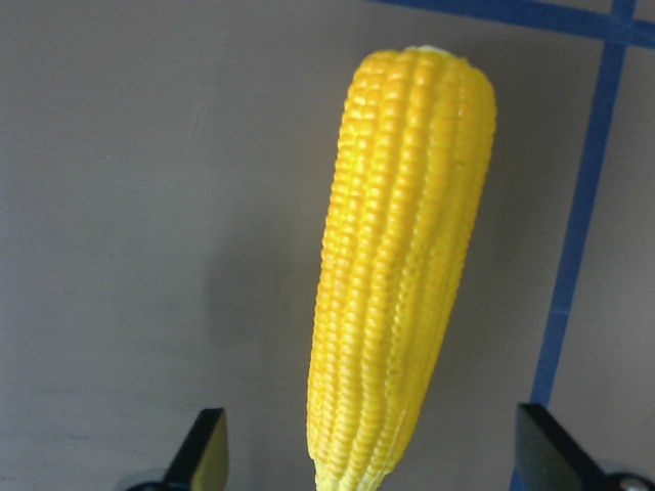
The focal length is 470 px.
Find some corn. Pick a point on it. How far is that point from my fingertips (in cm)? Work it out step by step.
Where the fingertips would meet: at (366, 417), depth ≈ 16.0 cm
Corn: at (420, 115), depth ≈ 13.8 cm
Ahead = object depth - fingertip depth = 13.8 - 16.0 = -2.2 cm
Right of the fingertips ≈ 1.4 cm
Down from the fingertips ≈ -9.6 cm
Total distance = √(ahead² + right² + down²) = √((-2.2)² + 1.4² + (-9.6)²) = 9.9 cm
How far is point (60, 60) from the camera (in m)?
0.168
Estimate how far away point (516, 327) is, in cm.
20.9
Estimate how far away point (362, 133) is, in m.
0.146
